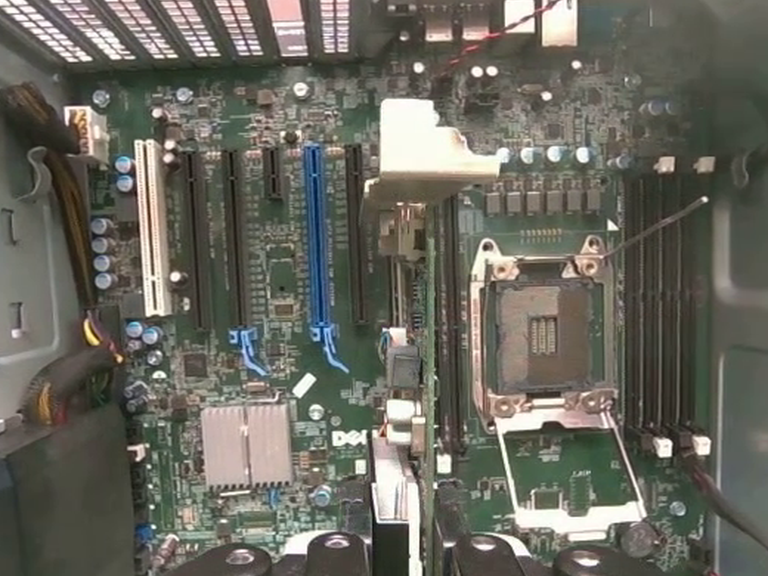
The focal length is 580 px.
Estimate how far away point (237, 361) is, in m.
0.304
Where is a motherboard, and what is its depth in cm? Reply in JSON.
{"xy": [309, 321], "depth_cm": 30.3}
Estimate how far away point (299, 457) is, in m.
0.308
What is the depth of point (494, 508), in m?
0.315
